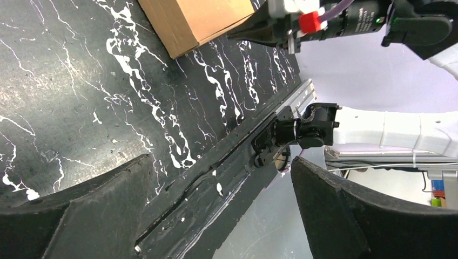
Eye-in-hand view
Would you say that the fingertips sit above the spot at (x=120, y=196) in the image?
Yes.
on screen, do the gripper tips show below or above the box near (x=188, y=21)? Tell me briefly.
In the shot, the gripper tips are below the box near (x=188, y=21).
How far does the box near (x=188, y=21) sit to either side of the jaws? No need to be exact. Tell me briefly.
Roughly 5 centimetres to the left for the box near (x=188, y=21).
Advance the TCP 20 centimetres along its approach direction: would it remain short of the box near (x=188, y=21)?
Yes
